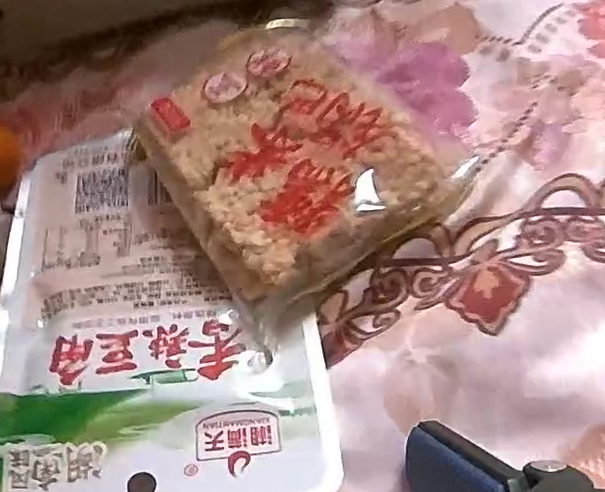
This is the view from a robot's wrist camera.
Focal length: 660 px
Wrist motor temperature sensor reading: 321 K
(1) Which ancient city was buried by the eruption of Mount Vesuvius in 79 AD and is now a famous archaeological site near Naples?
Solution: The city was Pompeii.
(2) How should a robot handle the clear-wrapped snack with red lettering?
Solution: Grip it gently to avoid crushing it.
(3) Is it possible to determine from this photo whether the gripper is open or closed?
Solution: No, too little of the gripper is clearly visible to determine whether it is open or closed.
(4) I need to know: is the spot located at column 96, row 3 over 39 cm from the camera? Return a boolean.
Solution: false
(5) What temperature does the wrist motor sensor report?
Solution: 321 K
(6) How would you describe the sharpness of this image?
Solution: Somewhat soft and slightly blurred.
